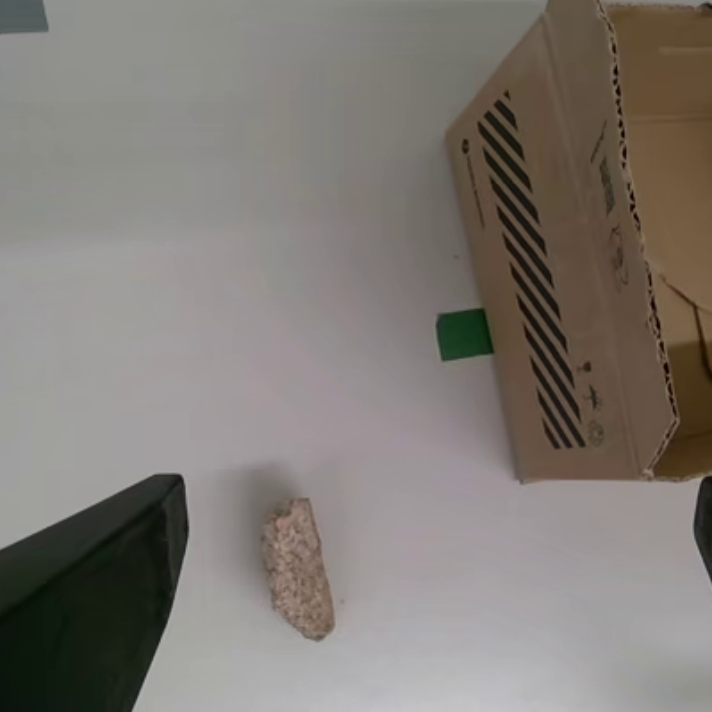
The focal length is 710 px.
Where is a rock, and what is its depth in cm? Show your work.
Pixel: (291, 539)
Opposite edges: (282, 503), (309, 638)
Size in the image = √((309 − 282)² + (638 − 503)²) = 138 px
True size ≈ 6.1 cm
Distance from the camera = focal length × true size / size in the image = 710 × 6.1 / 138 = 31.4 cm
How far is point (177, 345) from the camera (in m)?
0.328
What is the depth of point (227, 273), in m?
0.338
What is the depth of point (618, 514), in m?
0.386
